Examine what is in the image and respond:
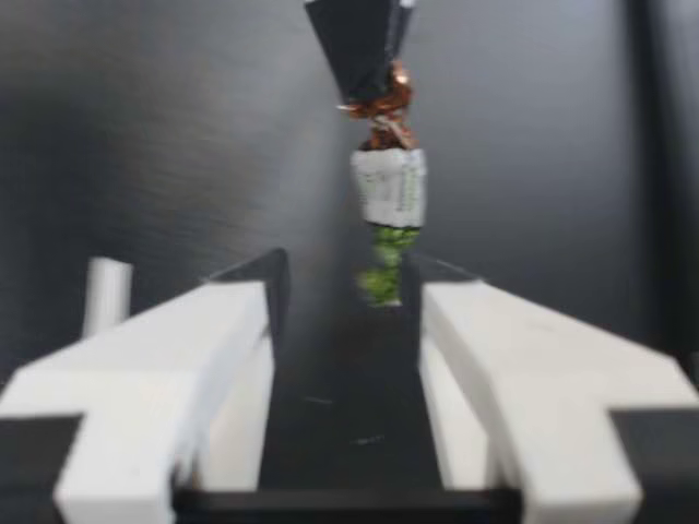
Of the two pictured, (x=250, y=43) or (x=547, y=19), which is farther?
(x=547, y=19)

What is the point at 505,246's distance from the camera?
444mm

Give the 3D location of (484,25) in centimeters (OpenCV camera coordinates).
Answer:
(9.6, -17.1, 48.2)

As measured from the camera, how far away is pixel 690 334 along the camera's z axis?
49.7cm

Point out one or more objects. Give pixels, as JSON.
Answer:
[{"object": "green twist", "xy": [383, 271]}]

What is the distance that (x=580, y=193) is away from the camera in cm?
48.6

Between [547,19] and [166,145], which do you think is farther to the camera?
[547,19]

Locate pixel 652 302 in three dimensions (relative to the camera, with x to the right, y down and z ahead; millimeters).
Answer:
(217, 22, 494)

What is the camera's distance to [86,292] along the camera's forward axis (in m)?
0.321

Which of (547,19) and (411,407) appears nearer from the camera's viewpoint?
(411,407)

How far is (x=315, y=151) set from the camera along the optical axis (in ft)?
1.304

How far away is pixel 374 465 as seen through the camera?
0.364 meters

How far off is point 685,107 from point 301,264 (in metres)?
0.350

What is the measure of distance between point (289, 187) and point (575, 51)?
27.0cm

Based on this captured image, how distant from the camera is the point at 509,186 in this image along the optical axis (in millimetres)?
458

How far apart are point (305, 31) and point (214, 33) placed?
57 millimetres

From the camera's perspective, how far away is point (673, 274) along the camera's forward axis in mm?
508

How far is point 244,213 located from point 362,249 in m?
0.071
